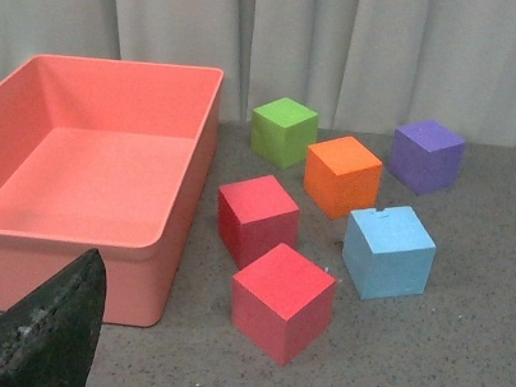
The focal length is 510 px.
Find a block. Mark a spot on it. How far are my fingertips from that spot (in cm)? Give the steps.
Where the fingertips would meet: pixel (319, 268), depth ≈ 10.2 cm
Block: pixel (284, 295), depth ≈ 39.0 cm
Ahead = object depth − fingertip depth = 39.0 − 10.2 = 28.8 cm
Right of the fingertips ≈ 0.2 cm
Down from the fingertips ≈ 7.3 cm
Distance = √(ahead² + right² + down²) = √(28.8² + 0.2² + 7.3²) = 29.7 cm
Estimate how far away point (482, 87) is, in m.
0.674
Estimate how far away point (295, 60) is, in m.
0.687
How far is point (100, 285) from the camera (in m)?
0.097
